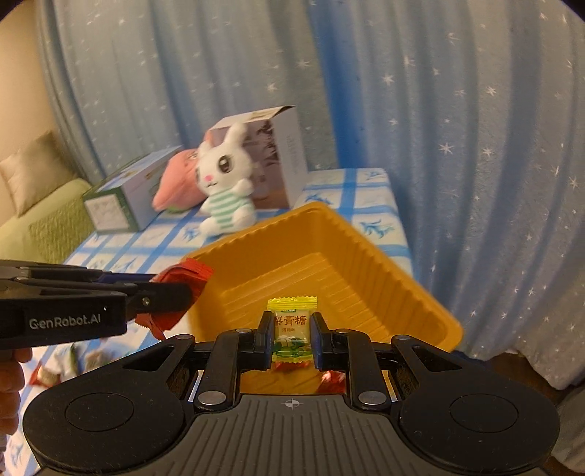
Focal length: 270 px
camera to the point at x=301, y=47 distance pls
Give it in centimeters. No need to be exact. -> About 48 cm.
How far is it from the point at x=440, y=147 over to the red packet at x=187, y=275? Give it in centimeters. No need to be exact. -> It's about 58 cm.
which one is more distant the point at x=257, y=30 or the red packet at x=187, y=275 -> the point at x=257, y=30
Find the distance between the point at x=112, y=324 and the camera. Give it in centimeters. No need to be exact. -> Depth: 10 cm.
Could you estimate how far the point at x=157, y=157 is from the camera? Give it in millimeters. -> The point at x=157, y=157 sits about 652 mm away.
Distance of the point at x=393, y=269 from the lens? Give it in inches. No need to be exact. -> 10 in, roughly.
